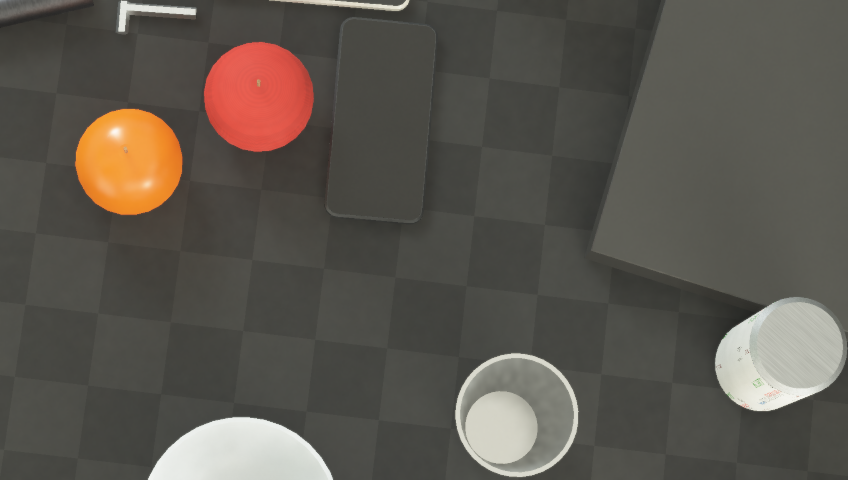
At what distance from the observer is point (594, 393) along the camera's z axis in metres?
1.550

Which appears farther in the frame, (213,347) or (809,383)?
(213,347)

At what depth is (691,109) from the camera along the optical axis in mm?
1554

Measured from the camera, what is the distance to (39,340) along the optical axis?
1528mm

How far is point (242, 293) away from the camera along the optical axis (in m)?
1.544

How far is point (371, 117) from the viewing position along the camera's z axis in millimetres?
1564

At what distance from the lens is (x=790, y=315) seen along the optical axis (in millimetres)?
1445

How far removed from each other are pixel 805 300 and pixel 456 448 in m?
0.270

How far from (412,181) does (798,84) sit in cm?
28.7

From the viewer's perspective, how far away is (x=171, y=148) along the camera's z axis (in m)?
1.503

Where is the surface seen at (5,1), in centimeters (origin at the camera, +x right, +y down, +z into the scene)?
(-29.7, -16.9, 154.1)

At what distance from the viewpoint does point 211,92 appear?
151.1cm

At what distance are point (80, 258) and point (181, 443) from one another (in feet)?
0.532

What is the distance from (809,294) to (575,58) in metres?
0.242

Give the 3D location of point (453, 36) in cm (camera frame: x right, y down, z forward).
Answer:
(2.2, -14.9, 158.7)

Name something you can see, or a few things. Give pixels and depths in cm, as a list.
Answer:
- hex key (149, 11): 156.6 cm
- cup (516, 415): 153.9 cm

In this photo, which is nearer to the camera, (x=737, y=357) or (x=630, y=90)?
(x=737, y=357)

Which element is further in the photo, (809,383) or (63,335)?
(63,335)
